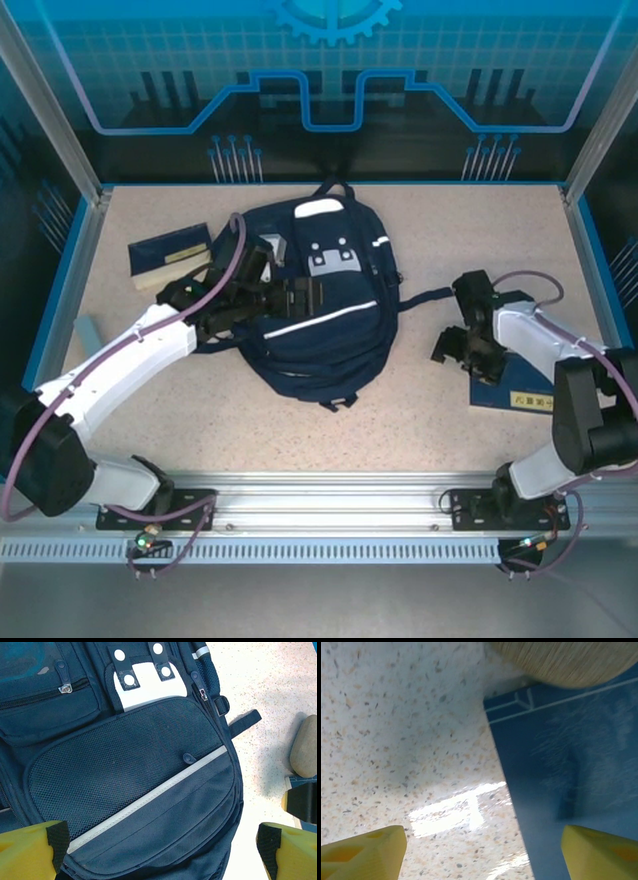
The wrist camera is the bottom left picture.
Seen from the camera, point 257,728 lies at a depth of 0.40 m.
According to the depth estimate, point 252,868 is 0.32 m from the camera.
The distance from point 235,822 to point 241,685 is 0.29 m.
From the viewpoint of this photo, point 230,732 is 0.37 m away.
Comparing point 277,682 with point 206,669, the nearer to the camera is point 206,669.
